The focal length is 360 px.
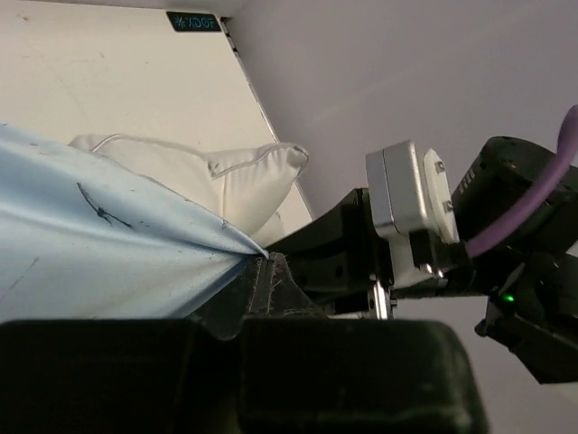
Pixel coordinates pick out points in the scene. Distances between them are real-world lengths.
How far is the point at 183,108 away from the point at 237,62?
180 millimetres

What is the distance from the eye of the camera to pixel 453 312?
67.9 centimetres

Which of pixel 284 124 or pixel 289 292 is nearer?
pixel 289 292

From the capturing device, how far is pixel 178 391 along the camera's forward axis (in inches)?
1.47

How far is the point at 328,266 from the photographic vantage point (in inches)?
8.28

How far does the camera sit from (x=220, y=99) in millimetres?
586

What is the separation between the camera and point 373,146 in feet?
2.063

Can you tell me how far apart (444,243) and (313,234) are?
8.0 centimetres

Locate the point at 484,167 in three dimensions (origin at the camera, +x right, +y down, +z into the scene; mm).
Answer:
(116, -30, 202)

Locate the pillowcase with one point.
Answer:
(90, 262)

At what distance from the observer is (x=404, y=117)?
0.582m

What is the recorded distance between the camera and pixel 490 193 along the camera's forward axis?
0.657 ft

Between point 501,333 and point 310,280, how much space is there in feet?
0.440

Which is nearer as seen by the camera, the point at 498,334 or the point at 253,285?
the point at 253,285

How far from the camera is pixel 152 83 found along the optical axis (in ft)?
1.620

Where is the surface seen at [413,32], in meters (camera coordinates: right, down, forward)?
(0.196, -0.282, 0.526)

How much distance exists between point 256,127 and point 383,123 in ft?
0.724

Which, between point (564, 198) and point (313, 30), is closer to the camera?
point (564, 198)
